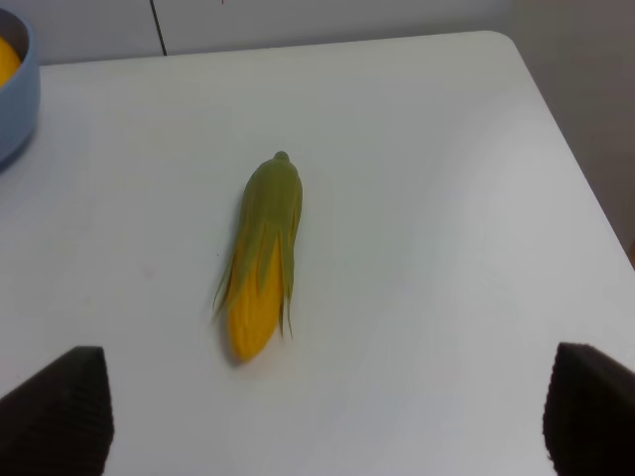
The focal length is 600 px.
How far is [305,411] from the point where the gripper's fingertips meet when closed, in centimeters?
30.4

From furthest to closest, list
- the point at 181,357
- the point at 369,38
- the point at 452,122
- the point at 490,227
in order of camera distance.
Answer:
the point at 369,38 > the point at 452,122 > the point at 490,227 > the point at 181,357

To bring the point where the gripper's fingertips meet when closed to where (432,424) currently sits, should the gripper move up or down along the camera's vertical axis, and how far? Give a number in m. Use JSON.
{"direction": "down", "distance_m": 0.094}

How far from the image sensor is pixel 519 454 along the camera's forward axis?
0.390m

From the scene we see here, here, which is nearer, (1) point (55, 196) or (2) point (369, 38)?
(1) point (55, 196)

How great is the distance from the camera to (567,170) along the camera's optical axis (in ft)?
1.830

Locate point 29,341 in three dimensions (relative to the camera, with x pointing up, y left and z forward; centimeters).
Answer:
(-7.6, 21.4, 45.0)

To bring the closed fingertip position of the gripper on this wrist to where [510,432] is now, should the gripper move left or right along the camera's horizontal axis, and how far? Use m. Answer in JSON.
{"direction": "right", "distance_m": 0.123}

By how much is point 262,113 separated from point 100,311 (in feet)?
0.861

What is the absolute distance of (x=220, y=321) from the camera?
1.504ft

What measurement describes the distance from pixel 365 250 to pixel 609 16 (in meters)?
0.439

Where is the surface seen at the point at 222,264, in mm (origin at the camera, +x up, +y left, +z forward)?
(-21, 79, 494)

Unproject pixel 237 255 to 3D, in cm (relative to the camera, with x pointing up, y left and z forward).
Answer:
(-1.3, 6.2, 46.0)

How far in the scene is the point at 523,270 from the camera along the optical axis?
48.5 centimetres

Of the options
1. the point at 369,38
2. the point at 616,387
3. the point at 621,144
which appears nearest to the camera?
the point at 616,387

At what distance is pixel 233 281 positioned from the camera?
17.50 inches

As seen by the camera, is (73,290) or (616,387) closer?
(616,387)

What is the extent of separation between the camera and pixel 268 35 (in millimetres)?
685

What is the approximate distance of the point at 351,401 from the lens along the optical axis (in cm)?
41.5

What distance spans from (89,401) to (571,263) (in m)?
0.452

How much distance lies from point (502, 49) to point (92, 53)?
0.455m

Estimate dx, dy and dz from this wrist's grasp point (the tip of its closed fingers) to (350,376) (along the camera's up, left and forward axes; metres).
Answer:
(-0.067, -0.020, 0.307)

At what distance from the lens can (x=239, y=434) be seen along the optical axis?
15.81 inches

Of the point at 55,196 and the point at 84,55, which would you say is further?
the point at 84,55

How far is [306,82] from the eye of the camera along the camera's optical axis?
651mm

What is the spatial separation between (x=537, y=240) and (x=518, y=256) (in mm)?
25

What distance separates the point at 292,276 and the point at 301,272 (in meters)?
0.025
